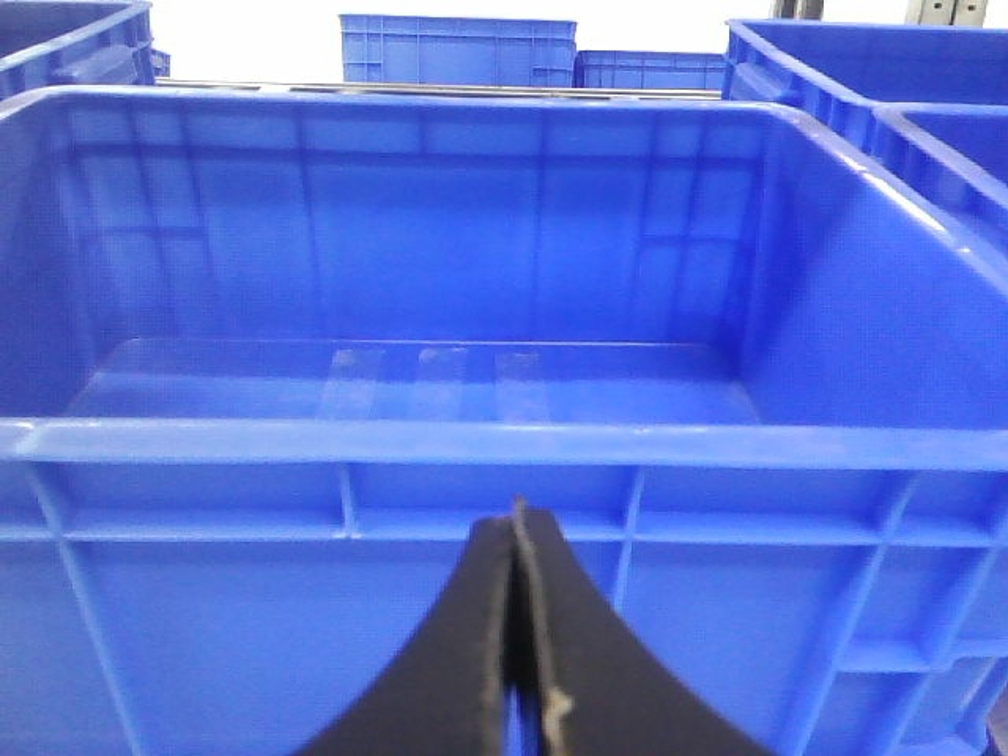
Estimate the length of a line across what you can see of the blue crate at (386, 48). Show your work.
Actual size ≈ 42.6 cm
Edge pixels: (343, 47), (574, 54)
Apparent size = √((574 - 343)² + (54 - 47)²) = 231 px
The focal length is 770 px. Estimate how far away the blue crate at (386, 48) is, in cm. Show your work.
Depth = focal length × actual size / apparent size = 770 × 42.6 / 231 = 142.0 cm
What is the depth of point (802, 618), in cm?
21.7
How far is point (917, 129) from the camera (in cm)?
41.7
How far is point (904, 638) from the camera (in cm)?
22.3
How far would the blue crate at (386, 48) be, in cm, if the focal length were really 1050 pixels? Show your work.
Depth = focal length × actual size / apparent size = 1050 × 42.6 / 231 = 193.6 cm
